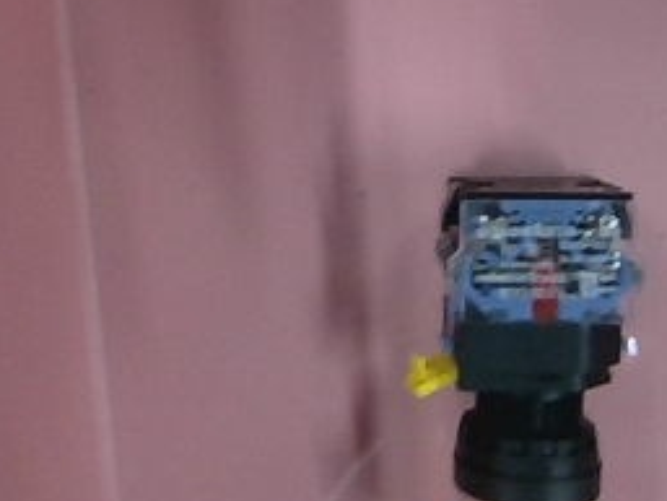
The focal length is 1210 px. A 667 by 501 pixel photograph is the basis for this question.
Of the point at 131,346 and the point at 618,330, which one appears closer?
the point at 618,330

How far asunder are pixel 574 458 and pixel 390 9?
3.76 inches

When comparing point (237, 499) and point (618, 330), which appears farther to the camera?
point (237, 499)

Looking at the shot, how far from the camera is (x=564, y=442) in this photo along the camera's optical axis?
9.23 inches

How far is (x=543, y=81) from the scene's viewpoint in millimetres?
250

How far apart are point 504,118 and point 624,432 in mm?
74

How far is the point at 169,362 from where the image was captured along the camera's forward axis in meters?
0.257

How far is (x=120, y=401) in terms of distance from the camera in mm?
259

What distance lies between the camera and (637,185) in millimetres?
256

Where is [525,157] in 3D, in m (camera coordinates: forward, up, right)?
(0.253, 0.020, 0.040)

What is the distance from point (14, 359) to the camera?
21.2 centimetres

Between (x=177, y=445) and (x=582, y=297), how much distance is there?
0.092 metres

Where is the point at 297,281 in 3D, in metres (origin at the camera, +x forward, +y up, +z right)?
(0.255, -0.006, -0.008)

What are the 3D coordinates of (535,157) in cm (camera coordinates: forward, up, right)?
(25.4, 2.0, 4.3)

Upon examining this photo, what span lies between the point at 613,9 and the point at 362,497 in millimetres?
117

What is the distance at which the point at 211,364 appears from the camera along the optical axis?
0.845 ft

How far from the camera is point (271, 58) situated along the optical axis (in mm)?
245

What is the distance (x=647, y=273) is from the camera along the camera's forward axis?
10.25 inches

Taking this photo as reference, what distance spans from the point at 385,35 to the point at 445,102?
0.019 metres

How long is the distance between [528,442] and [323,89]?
0.081 m
